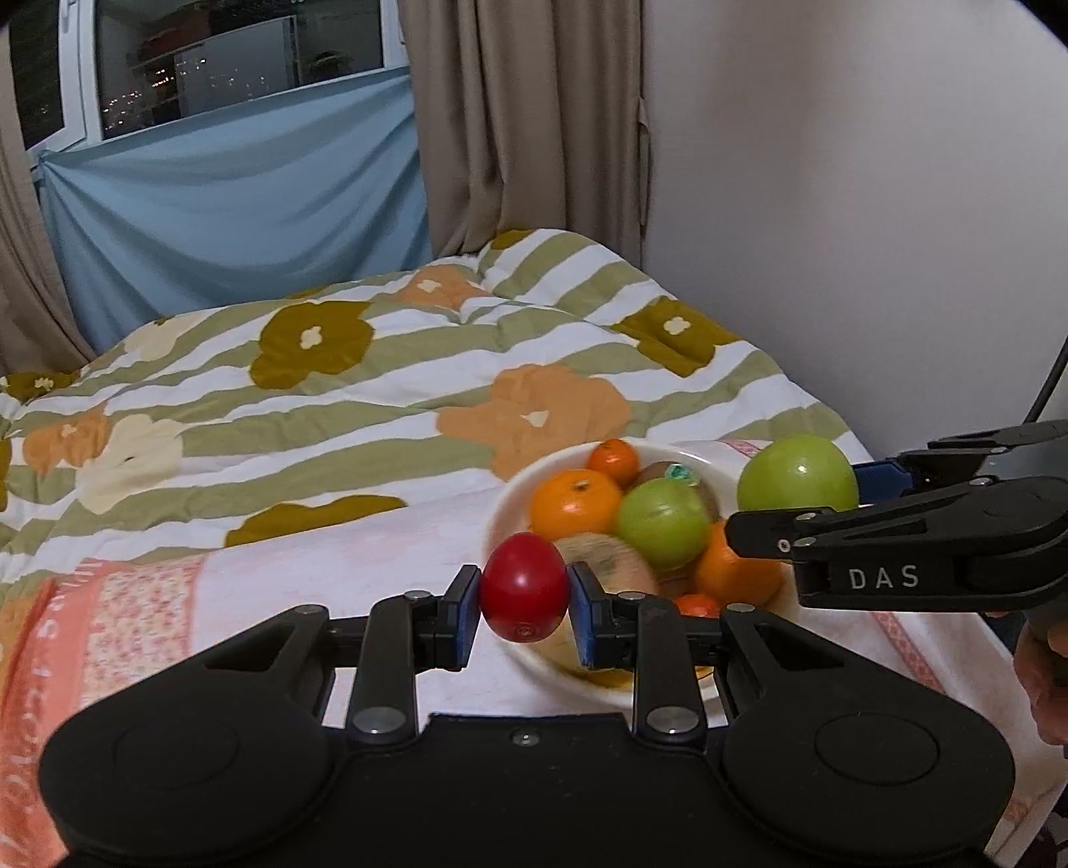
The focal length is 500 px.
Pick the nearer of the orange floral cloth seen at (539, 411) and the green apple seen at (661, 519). Between the orange floral cloth seen at (539, 411) and the green apple seen at (661, 519), the lens is nearest to the green apple.
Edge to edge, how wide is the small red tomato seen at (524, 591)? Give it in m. A grasp on the small red tomato seen at (524, 591) requires a jaw opening of about 0.027 m.
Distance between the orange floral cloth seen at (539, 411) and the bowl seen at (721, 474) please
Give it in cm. Measured in 3D, the distance from the orange floral cloth seen at (539, 411) to the bowl seen at (721, 474) is 42.8 cm.
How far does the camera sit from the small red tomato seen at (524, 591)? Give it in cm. The distance from the camera to the small red tomato seen at (524, 591) is 13.7 cm.
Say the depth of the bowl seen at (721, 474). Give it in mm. The estimated depth of the bowl seen at (721, 474) from the camera is 338 mm.
